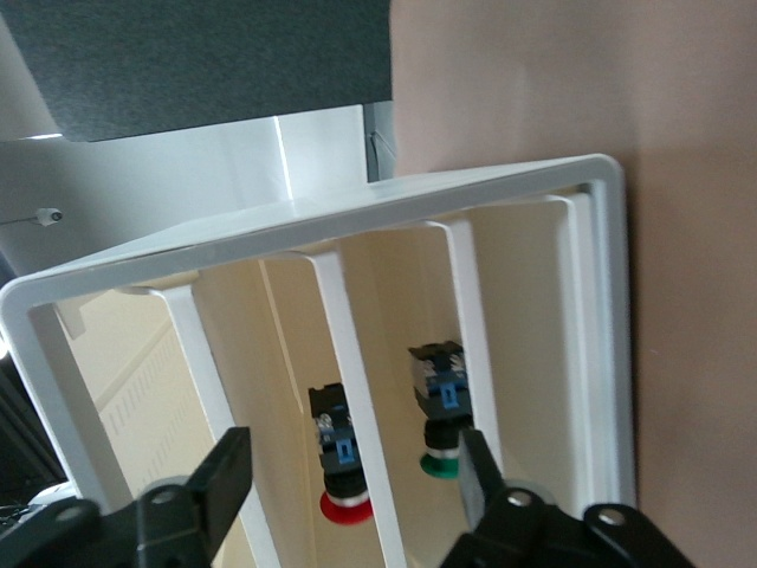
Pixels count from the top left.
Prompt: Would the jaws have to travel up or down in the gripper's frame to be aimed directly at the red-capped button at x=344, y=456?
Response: Down

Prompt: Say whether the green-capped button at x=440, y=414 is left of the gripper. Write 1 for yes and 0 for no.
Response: 0

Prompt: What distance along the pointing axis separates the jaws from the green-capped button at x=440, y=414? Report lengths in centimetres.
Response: Roughly 10.8 centimetres

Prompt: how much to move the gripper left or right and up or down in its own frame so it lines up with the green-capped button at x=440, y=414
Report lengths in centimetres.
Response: Right 4.5 centimetres, down 2.2 centimetres

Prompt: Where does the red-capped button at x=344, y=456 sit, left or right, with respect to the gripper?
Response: Left

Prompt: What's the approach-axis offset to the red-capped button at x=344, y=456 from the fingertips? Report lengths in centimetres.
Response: Roughly 10.4 centimetres

